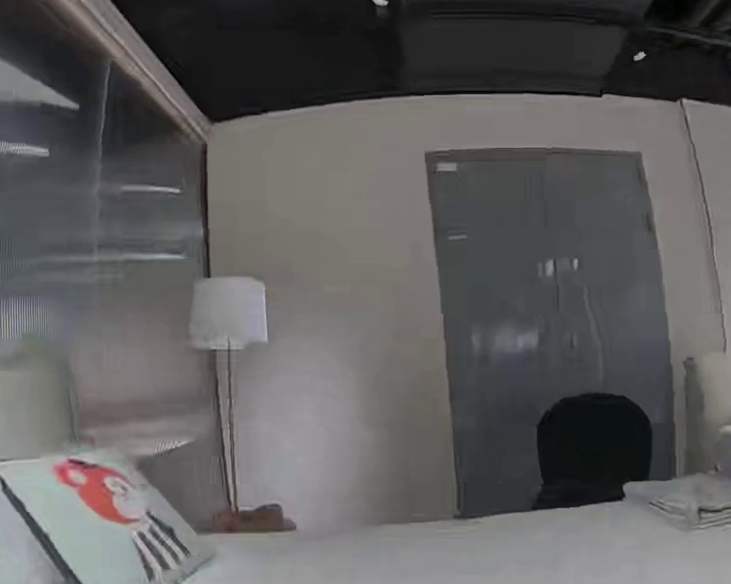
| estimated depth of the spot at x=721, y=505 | 0.91 m |
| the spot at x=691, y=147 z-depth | 3.04 m |
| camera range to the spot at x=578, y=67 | 2.88 m |
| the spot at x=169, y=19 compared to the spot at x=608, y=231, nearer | the spot at x=608, y=231 |
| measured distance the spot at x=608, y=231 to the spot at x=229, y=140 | 2.49 m |
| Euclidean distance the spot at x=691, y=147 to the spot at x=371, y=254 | 2.38 m |
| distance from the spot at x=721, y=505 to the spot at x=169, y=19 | 4.35 m |
